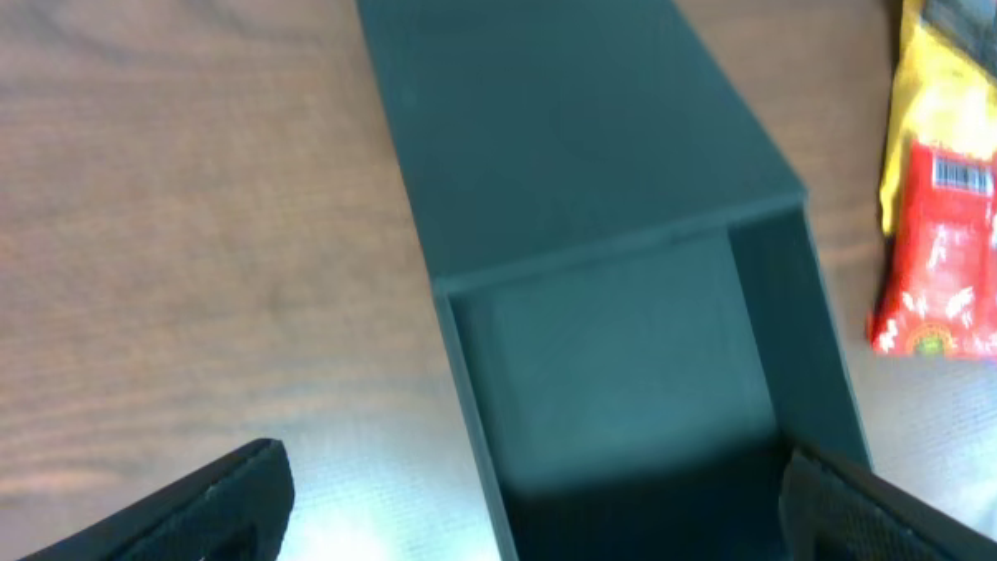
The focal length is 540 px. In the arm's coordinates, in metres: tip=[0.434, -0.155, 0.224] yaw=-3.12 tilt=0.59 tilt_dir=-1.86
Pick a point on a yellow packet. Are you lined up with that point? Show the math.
Yellow packet: at (956, 111)
Where the gripper would land: (461, 384)
Gap right in the image ~ 0.331 m
Gap up in the image ~ 0.177 m
Image right, in the arm's axes = (cos(yaw), sin(yaw)) = (cos(-3.12), sin(-3.12)) = (-1.000, -0.022)
Image up, in the arm's axes = (-sin(yaw), cos(yaw)) = (0.022, -1.000)
Move = gap right * image right + gap up * image up = 0.331 * (-1.000, -0.022) + 0.177 * (0.022, -1.000) = (-0.327, -0.184) m
Target = tip + move = (0.434, -0.155) + (-0.327, -0.184) = (0.107, -0.339) m
Length of the move = sqrt((-0.327)**2 + (-0.184)**2) = 0.375 m
Lined up (within 0.02 m)? 0.375 >= 0.02, so no
